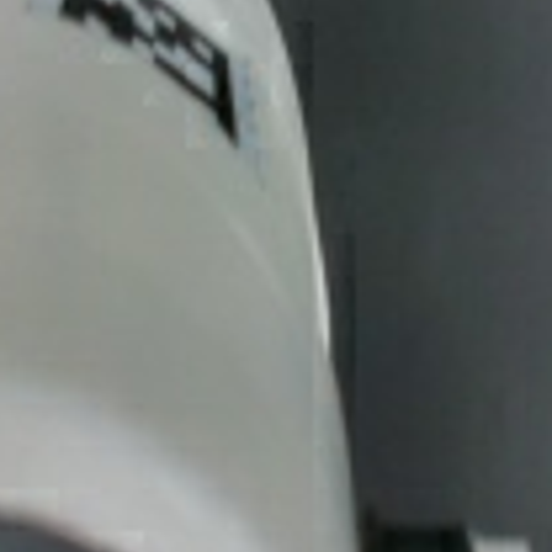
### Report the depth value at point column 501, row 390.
21.9 cm

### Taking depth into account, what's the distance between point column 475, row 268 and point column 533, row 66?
3.2 cm

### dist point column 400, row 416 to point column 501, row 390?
2.6 cm

